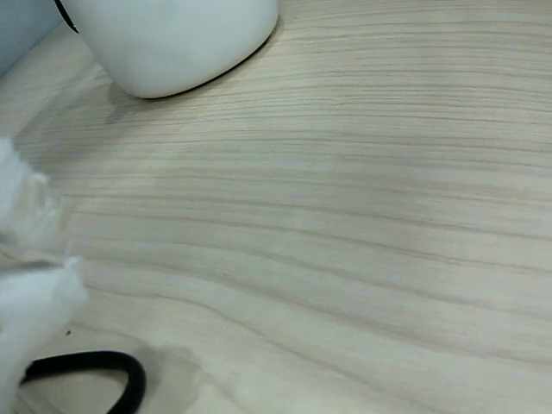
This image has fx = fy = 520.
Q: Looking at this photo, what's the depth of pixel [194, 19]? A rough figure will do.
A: 156mm
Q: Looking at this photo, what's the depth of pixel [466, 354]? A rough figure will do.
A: 81mm
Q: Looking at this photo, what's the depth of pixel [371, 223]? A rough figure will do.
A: 109mm
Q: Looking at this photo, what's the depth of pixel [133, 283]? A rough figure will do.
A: 122mm
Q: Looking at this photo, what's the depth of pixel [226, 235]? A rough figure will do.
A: 122mm
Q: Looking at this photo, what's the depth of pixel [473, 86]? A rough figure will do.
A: 128mm
